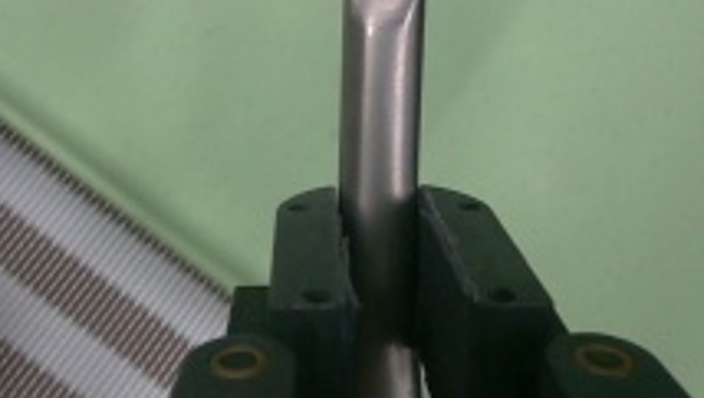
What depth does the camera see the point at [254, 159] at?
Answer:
16.7 cm
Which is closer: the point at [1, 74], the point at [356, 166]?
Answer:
the point at [356, 166]
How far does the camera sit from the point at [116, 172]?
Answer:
15.9 cm
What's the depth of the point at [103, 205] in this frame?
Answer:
16.0 cm
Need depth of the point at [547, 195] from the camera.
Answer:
18.2 cm
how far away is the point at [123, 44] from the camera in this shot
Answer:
16.4 cm
